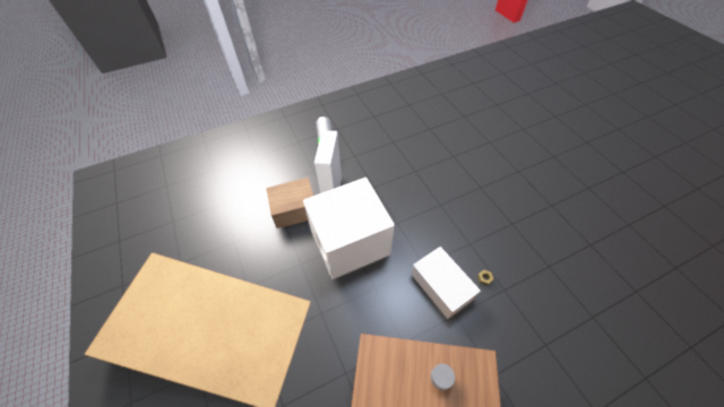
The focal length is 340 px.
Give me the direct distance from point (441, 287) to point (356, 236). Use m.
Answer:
0.096
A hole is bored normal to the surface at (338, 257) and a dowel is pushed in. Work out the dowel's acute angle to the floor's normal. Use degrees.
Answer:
90
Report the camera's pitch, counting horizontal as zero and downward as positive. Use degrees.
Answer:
55
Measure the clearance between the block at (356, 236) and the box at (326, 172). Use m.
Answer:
0.019
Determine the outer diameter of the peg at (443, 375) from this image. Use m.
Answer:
0.016
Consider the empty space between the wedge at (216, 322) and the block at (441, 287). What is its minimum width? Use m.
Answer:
0.108
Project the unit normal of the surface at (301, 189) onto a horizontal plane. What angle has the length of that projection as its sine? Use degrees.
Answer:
0
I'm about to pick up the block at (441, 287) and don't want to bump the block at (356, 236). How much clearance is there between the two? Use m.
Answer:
0.031
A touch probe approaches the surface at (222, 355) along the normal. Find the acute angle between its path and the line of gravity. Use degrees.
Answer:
12
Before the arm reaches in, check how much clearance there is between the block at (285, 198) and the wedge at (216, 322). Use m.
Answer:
0.072
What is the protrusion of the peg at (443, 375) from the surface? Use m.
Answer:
0.009
